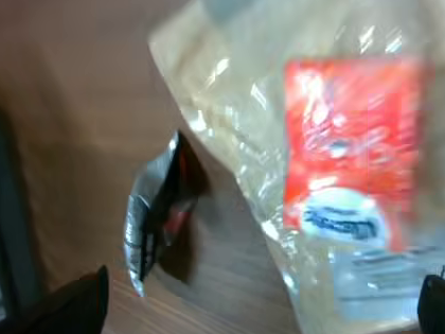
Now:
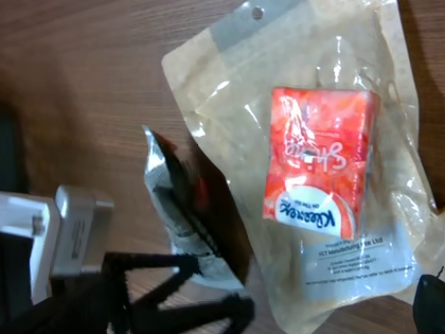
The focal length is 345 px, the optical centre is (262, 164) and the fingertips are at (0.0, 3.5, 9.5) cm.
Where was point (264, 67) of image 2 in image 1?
[271, 38]
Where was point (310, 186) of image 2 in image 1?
[344, 186]
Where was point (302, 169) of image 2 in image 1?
[331, 165]
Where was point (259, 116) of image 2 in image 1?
[269, 100]
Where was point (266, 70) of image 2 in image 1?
[275, 42]
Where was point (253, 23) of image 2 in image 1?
out of view
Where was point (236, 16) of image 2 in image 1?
out of view
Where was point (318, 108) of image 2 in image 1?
[347, 85]
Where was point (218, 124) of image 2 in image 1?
[221, 112]
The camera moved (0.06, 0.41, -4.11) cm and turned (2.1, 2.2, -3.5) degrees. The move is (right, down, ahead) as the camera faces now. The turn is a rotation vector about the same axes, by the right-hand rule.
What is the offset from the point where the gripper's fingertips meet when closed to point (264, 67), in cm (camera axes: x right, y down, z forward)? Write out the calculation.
In image 1: (271, 38)
Lens distortion: small
Without the rotation = (271, 38) rotated by (-2.1, -2.2, 3.5) degrees = (265, 53)
Disparity in y = 53 - 67 = -14 px
Pixels from centre = 53 - 164 = -111 px
Depth = (focal length × move down - pixels from centre × move ahead) / disparity = (345 × 0.41 - (-111) × (-4.11)) / (-14) = (141.45 - 456.21) / (-14) = -314.76 / (-14) = 22.5 cm
Right of the camera = (x - centre x) × depth / focal length = (264 - 262) × 22.5 / 345 = 0.1 cm
Down from the camera = (y - centre y) × depth / focal length = (67 - 164) × 22.5 / 345 = -6.3 cm
From the fingertips = (right, down, depth) - fingertips = (0.1, -6.3, 22.5) - (0.0, 3.5, 9.5) = (0.1, -9.8, 13.0) cm
Between the fingers? no
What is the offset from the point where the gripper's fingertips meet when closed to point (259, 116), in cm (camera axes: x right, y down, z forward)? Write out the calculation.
In image 1: (269, 100)
Lens distortion: small
Without the rotation = (269, 100) rotated by (-2.1, -2.2, 3.5) degrees = (259, 113)
Disparity in y = 113 - 116 = -3 px, too small to triangulate
Depth ≈ 22.7 cm
Right of the camera = (x - centre x) × depth / focal length = (259 - 262) × 22.7 / 345 = -0.2 cm
Down from the camera = (y - centre y) × depth / focal length = (116 - 164) × 22.7 / 345 = -3.2 cm
From the fingertips = (right, down, depth) - fingertips = (-0.2, -3.2, 22.7) - (0.0, 3.5, 9.5) = (-0.2, -6.7, 13.2) cm
Between the fingers? no
